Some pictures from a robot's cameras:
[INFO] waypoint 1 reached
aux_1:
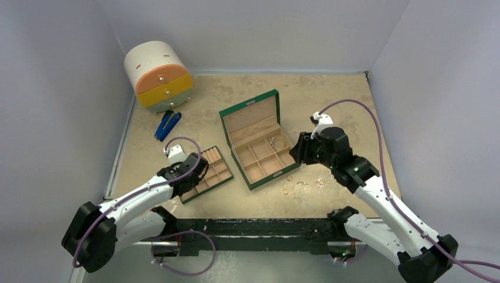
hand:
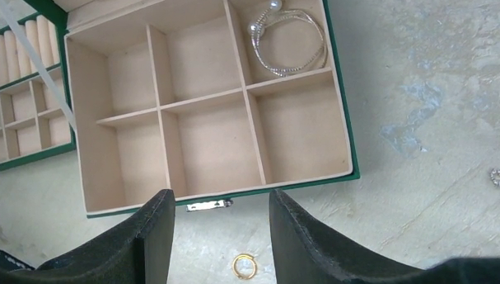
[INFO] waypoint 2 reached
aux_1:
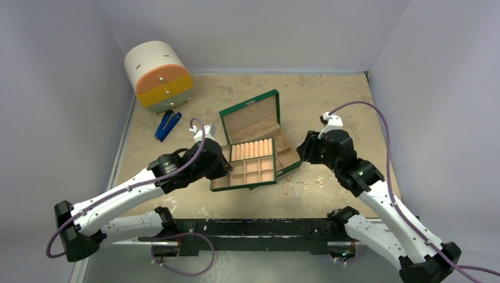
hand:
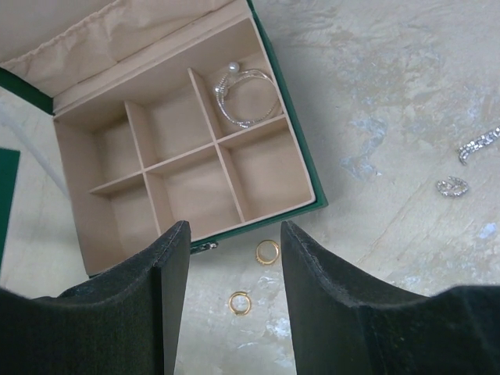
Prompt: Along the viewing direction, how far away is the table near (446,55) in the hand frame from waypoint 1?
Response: 0.288 meters.

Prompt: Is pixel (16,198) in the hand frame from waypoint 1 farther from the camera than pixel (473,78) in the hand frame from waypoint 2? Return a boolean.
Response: True

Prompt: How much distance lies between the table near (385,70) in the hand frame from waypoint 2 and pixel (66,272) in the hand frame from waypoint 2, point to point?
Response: 0.407 meters.

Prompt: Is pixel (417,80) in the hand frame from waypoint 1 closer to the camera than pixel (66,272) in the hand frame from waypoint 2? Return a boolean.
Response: True

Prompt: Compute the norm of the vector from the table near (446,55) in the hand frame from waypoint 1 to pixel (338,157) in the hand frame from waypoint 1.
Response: 0.112 meters.

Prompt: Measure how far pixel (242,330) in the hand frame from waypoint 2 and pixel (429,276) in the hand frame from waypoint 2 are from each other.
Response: 0.175 meters.

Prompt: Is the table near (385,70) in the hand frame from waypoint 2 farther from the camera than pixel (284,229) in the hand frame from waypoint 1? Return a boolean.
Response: True

